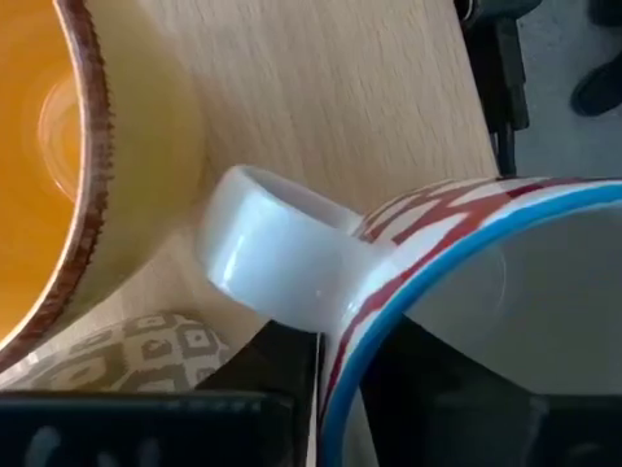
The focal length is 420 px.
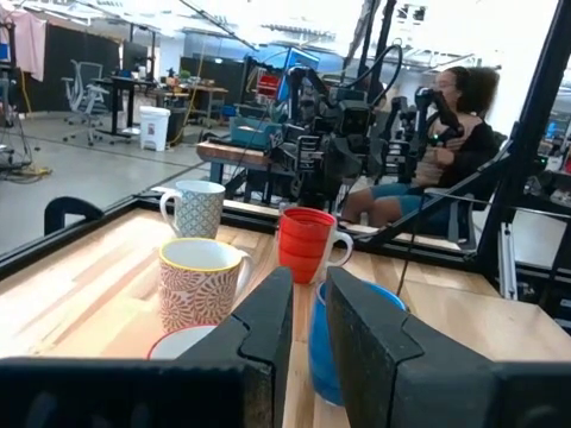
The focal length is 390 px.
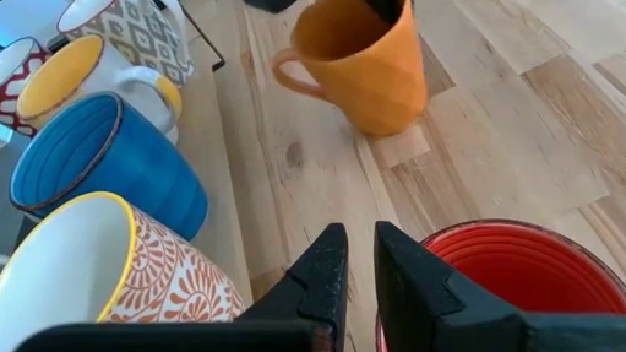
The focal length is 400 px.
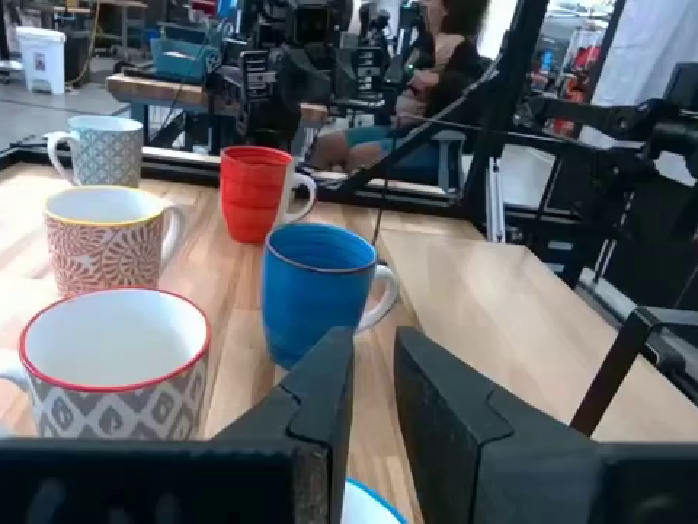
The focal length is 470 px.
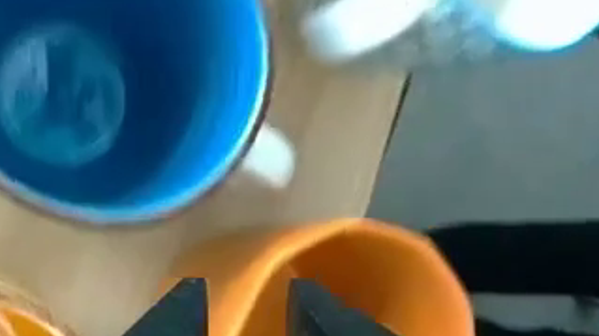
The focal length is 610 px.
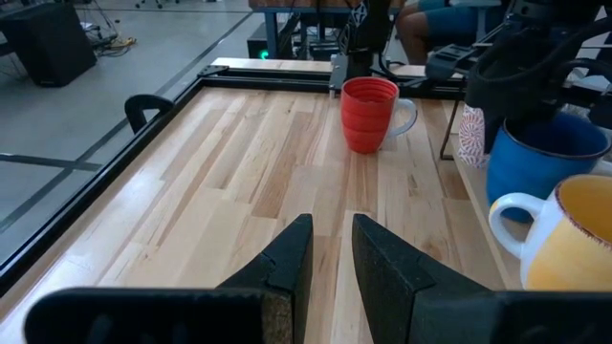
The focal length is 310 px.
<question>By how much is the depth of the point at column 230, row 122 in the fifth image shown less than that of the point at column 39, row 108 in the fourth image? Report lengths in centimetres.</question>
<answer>395.4 cm</answer>
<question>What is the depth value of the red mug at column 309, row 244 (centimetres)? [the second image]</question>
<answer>57.1 cm</answer>
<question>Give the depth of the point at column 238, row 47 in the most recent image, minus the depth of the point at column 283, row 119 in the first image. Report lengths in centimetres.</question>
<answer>336.4 cm</answer>
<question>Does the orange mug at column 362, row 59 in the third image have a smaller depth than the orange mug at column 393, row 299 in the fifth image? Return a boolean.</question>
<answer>false</answer>
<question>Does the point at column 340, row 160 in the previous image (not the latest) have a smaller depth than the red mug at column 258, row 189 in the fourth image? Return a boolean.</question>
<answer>true</answer>
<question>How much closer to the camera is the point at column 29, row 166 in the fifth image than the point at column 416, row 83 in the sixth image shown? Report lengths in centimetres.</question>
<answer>44.6 cm</answer>
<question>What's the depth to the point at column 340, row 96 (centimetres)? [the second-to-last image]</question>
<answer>29.3 cm</answer>
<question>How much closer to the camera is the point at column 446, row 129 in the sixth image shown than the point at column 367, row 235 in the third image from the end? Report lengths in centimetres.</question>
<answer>11.0 cm</answer>
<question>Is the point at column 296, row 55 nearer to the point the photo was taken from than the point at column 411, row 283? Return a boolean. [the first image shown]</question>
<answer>false</answer>
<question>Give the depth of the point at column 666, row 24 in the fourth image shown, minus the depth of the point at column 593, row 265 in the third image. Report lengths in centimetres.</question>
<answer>200.9 cm</answer>
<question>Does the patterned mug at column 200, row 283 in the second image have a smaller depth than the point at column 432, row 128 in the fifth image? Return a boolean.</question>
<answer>true</answer>
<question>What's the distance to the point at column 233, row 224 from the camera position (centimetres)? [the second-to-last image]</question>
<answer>26.7 cm</answer>
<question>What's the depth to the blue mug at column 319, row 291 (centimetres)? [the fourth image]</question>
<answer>33.4 cm</answer>
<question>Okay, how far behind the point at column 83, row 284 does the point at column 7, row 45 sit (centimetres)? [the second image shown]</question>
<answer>366.3 cm</answer>
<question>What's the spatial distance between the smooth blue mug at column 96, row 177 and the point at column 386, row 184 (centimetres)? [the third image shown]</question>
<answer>19.8 cm</answer>
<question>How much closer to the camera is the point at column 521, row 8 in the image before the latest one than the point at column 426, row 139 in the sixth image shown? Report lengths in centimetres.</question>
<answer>35.1 cm</answer>
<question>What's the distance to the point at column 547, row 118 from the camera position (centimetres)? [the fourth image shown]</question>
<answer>88.5 cm</answer>
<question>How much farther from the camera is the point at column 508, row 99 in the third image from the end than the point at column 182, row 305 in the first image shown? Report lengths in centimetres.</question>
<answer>56.5 cm</answer>
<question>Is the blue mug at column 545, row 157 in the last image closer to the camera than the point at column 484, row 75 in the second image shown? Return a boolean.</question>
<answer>true</answer>
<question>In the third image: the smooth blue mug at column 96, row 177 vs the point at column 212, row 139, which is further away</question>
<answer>the point at column 212, row 139</answer>
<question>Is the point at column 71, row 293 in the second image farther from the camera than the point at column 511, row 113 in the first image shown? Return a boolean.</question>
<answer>true</answer>
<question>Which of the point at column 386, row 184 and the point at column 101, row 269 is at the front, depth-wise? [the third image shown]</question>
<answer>the point at column 101, row 269</answer>
